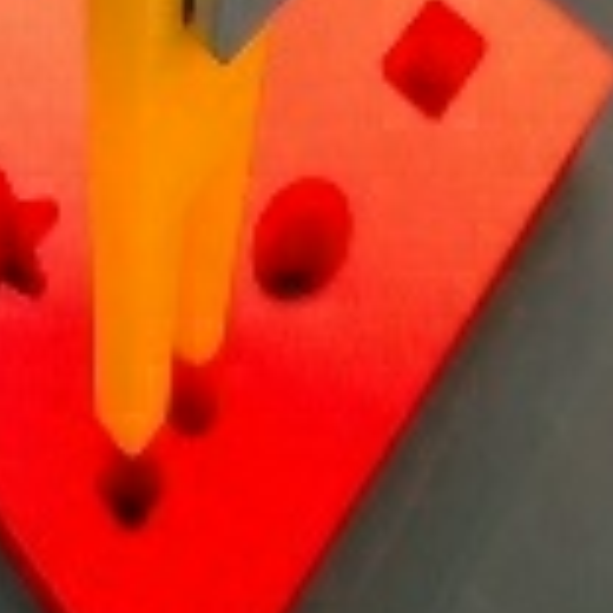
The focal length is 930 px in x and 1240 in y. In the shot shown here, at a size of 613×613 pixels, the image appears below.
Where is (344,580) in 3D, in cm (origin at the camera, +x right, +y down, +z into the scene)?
(1.1, 6.4, 31.1)

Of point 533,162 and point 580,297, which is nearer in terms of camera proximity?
point 533,162

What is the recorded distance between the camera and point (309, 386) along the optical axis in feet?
0.91

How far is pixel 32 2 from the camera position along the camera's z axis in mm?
306

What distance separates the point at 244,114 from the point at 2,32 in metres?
0.16

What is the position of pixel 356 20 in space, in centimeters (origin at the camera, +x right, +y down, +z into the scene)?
(1.8, -7.5, 32.7)

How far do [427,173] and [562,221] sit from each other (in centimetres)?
8.5

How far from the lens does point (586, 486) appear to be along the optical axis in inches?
13.29

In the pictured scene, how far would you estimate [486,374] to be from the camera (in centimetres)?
34.5

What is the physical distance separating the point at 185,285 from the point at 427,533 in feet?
0.44

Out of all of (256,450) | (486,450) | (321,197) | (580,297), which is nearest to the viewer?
(256,450)

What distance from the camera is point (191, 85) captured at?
0.512ft

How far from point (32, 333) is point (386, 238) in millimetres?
112

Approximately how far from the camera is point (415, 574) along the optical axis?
316 millimetres

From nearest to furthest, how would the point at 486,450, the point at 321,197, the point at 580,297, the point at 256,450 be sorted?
the point at 256,450 < the point at 321,197 < the point at 486,450 < the point at 580,297

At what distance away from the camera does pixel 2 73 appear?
29.4 cm

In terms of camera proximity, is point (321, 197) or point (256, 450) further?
point (321, 197)

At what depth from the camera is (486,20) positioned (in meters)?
0.34

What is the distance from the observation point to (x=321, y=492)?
26.8 cm

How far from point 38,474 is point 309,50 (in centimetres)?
14.2

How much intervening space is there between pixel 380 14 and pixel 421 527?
131mm

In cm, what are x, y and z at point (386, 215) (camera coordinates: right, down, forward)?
(2.4, -2.2, 30.2)
